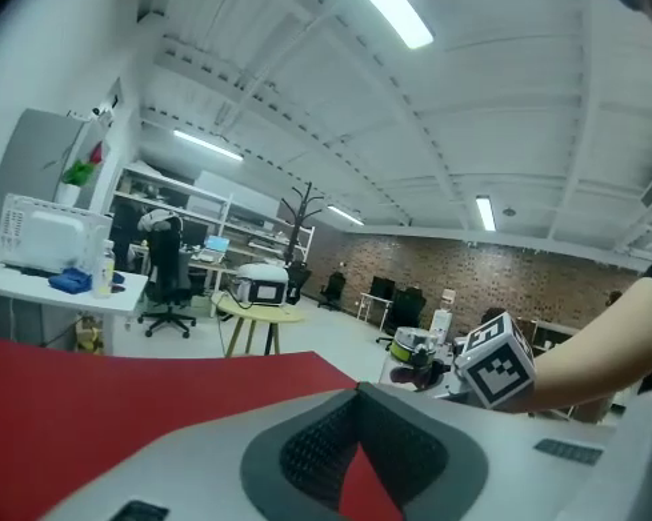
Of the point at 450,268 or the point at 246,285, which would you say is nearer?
the point at 246,285

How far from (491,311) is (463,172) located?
224.1 cm

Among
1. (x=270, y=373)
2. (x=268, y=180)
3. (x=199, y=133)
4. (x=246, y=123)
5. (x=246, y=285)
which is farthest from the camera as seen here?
(x=268, y=180)

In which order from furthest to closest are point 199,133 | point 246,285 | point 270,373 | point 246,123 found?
point 199,133 > point 246,123 > point 246,285 > point 270,373

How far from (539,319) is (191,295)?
17.659 ft

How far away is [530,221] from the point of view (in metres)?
2.654

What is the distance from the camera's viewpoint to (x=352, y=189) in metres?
4.315

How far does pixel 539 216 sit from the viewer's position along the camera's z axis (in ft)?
7.814

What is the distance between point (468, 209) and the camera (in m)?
3.336

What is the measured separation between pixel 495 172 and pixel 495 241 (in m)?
1.836

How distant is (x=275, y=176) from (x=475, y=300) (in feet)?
16.416

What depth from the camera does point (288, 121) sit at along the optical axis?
104.28 inches

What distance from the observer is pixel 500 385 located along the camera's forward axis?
0.140 meters

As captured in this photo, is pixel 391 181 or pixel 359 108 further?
pixel 391 181

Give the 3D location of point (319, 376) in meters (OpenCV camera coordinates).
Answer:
(-0.027, 0.330, 0.519)

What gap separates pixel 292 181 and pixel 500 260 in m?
4.819

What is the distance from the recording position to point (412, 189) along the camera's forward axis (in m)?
3.542

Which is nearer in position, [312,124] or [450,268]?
[312,124]

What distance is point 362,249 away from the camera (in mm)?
5756

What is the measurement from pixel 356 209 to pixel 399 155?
2730 mm

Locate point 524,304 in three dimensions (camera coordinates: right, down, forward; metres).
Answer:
(3.683, 0.714, 2.621)

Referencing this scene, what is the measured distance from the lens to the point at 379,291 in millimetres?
4722

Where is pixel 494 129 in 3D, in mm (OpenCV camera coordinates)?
(1717, -1500, 1561)
